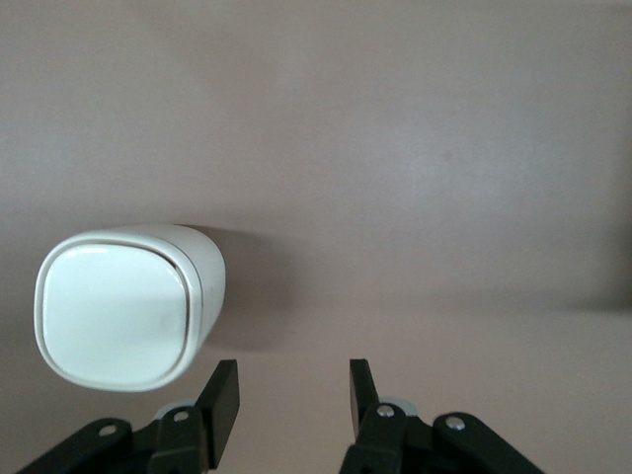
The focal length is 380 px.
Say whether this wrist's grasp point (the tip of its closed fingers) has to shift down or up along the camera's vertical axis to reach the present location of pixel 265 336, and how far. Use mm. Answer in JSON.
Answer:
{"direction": "down", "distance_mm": 62}

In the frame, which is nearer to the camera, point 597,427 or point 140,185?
point 140,185

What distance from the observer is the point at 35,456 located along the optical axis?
0.456 m

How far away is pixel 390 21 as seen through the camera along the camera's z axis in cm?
40.4

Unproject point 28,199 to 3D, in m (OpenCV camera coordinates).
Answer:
(-0.327, -0.042, 0.421)

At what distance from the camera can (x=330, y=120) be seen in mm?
415

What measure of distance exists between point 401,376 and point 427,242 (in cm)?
16.4

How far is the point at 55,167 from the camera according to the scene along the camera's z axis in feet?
1.368

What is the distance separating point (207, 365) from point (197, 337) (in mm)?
156

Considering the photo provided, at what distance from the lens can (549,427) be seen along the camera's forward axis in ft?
1.522

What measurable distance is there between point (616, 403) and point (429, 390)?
0.764 ft

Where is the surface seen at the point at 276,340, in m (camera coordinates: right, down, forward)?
(-0.051, 0.120, 0.444)

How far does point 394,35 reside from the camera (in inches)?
15.97

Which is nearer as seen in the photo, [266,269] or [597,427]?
[266,269]

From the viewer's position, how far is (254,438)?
45.8 centimetres

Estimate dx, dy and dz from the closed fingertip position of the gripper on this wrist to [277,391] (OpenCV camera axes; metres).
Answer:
(-0.041, 0.130, 0.297)

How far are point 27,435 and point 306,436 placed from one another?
0.336m

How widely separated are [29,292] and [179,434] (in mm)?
451

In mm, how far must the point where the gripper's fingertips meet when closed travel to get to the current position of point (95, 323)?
221

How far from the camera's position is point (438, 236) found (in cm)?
43.3

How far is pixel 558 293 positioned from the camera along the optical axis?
44.4 cm

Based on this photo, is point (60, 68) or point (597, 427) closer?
point (60, 68)

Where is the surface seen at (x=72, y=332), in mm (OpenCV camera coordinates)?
(-196, 75, 298)

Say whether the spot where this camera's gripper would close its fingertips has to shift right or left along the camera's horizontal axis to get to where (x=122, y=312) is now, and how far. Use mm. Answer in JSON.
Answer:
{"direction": "left", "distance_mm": 146}

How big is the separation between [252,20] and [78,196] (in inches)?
10.67
